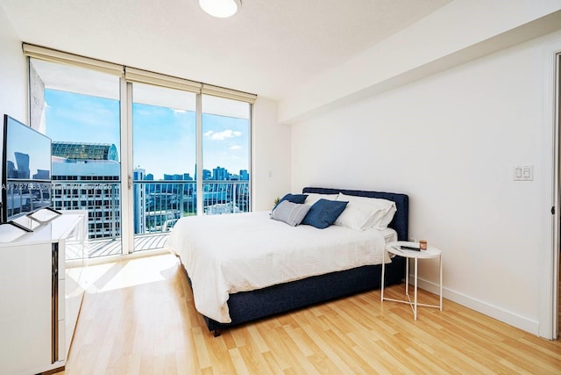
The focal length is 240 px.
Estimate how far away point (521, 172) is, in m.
1.819
